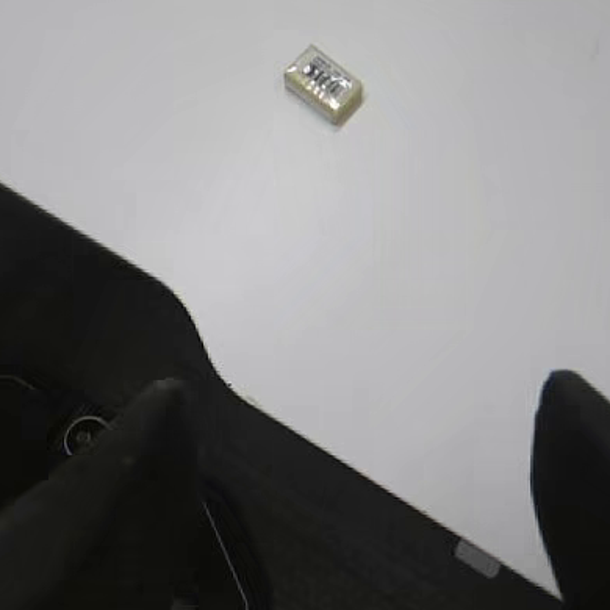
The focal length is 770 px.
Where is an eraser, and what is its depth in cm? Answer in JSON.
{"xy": [322, 82], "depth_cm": 35.1}
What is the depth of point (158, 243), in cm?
33.9
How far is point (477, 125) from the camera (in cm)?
36.2
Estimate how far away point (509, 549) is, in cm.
31.3
